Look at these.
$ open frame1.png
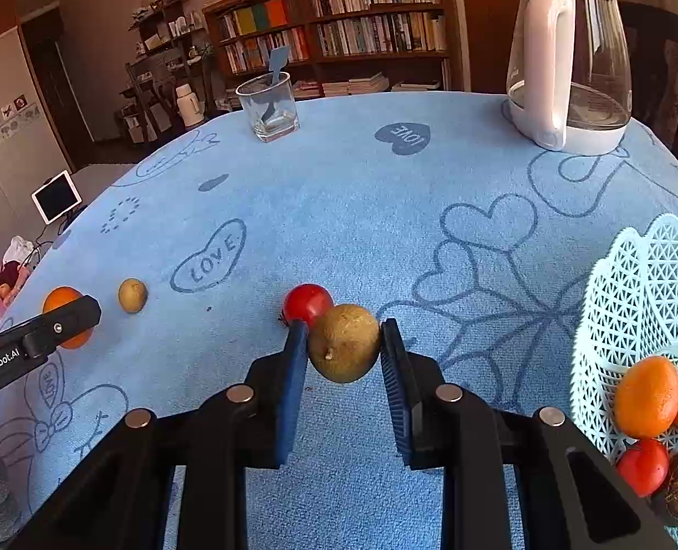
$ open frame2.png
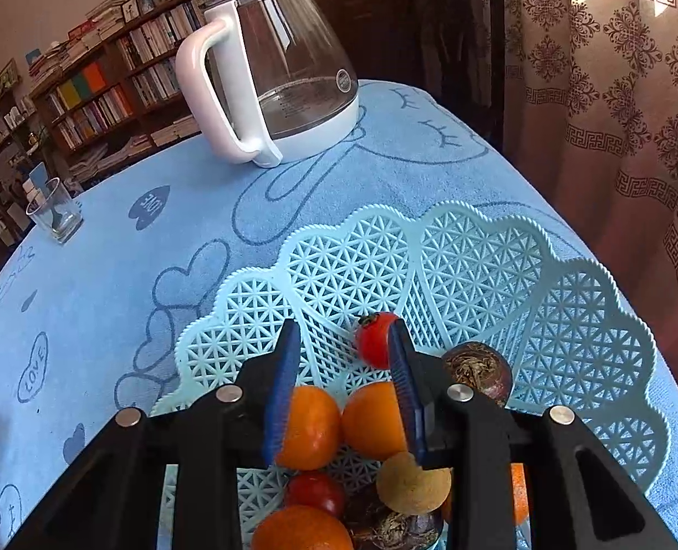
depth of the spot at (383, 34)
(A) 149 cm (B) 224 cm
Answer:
(A)
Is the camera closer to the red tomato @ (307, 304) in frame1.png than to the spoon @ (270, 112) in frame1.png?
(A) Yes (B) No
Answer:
(A)
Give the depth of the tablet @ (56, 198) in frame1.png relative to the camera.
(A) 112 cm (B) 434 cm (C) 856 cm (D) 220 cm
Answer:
(A)
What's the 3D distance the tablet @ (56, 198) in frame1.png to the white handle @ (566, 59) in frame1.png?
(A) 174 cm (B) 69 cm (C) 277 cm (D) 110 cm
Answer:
(A)
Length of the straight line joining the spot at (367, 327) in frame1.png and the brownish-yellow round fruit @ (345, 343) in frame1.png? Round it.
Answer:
1 cm
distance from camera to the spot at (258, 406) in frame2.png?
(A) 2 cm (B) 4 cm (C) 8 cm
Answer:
(C)
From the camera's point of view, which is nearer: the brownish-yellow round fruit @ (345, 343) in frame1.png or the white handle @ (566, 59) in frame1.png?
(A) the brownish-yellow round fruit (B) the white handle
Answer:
(A)
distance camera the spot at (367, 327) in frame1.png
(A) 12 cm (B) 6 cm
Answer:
(A)
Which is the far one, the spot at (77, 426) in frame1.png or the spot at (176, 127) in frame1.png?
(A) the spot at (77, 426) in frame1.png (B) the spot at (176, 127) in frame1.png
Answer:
(B)
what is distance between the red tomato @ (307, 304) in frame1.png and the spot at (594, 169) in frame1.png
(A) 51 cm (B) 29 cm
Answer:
(B)
